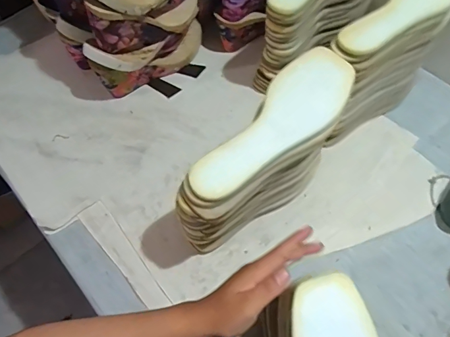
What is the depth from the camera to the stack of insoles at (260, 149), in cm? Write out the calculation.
Opposite edges: (351, 65), (187, 240)
Physical size across the view ~ 31.3 cm
Size in the image = sqrt((351 - 187)**2 + (240 - 65)**2) = 240 px
Focal length ~ 410 px
Distance = focal length * physical size / size in the image = 410 * 31.3 / 240 = 53.5 cm
